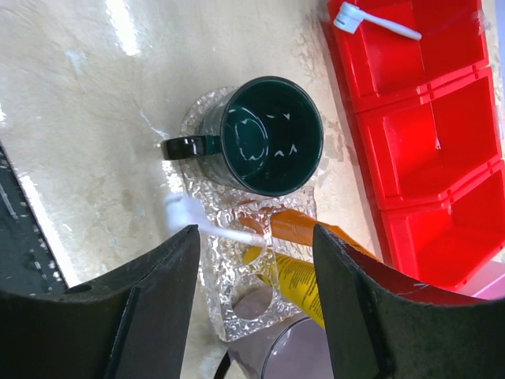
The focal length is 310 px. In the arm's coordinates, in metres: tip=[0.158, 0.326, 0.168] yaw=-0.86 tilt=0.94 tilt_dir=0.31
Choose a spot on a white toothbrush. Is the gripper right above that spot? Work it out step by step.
White toothbrush: pixel (217, 230)
Spot straight below the gripper: (176, 208)
Error right in the image ≈ 0.009 m
Error up in the image ≈ -0.011 m
Image right, in the arm's axes = (cos(yaw), sin(yaw)) = (cos(-0.86), sin(-0.86)) = (0.652, -0.758)
Image up, in the arm's axes = (-sin(yaw), cos(yaw)) = (0.758, 0.652)
Move = error right · image right + error up · image up = 0.009 · (0.652, -0.758) + (-0.011) · (0.758, 0.652) = (-0.002, -0.014) m
Goal = tip + move = (0.158, 0.326) + (-0.002, -0.014) = (0.156, 0.312) m
Distance to move = √((-0.002)² + (-0.014)²) = 0.014 m
Lined up (within 0.02 m)? 0.014 < 0.02, so yes
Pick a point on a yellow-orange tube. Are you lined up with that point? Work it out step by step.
Yellow-orange tube: pixel (300, 279)
Spot straight below the gripper: (176, 208)
Error right in the image ≈ 0.070 m
Error up in the image ≈ -0.051 m
Image right, in the arm's axes = (cos(yaw), sin(yaw)) = (cos(-0.86), sin(-0.86)) = (0.652, -0.758)
Image up, in the arm's axes = (-sin(yaw), cos(yaw)) = (0.758, 0.652)
Move = error right · image right + error up · image up = 0.070 · (0.652, -0.758) + (-0.051) · (0.758, 0.652) = (0.007, -0.086) m
Goal = tip + move = (0.158, 0.326) + (0.007, -0.086) = (0.165, 0.240) m
Distance to move = √(0.007² + (-0.086)²) = 0.086 m
Lined up (within 0.02 m)? 0.086 ≥ 0.02, so no
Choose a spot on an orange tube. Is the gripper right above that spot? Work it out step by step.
Orange tube: pixel (296, 225)
Spot straight below the gripper: (176, 208)
Error right in the image ≈ 0.056 m
Error up in the image ≈ -0.006 m
Image right, in the arm's axes = (cos(yaw), sin(yaw)) = (cos(-0.86), sin(-0.86)) = (0.652, -0.758)
Image up, in the arm's axes = (-sin(yaw), cos(yaw)) = (0.758, 0.652)
Move = error right · image right + error up · image up = 0.056 · (0.652, -0.758) + (-0.006) · (0.758, 0.652) = (0.032, -0.046) m
Goal = tip + move = (0.158, 0.326) + (0.032, -0.046) = (0.190, 0.280) m
Distance to move = √(0.032² + (-0.046)²) = 0.056 m
Lined up (within 0.02 m)? 0.056 ≥ 0.02, so no
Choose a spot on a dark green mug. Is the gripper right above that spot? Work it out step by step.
Dark green mug: pixel (270, 134)
Spot straight below the gripper: (176, 208)
Error right in the image ≈ 0.084 m
Error up in the image ≈ 0.070 m
Image right, in the arm's axes = (cos(yaw), sin(yaw)) = (cos(-0.86), sin(-0.86)) = (0.652, -0.758)
Image up, in the arm's axes = (-sin(yaw), cos(yaw)) = (0.758, 0.652)
Move = error right · image right + error up · image up = 0.084 · (0.652, -0.758) + 0.070 · (0.758, 0.652) = (0.108, -0.018) m
Goal = tip + move = (0.158, 0.326) + (0.108, -0.018) = (0.266, 0.308) m
Distance to move = √(0.108² + (-0.018)²) = 0.109 m
Lined up (within 0.02 m)? 0.109 ≥ 0.02, so no
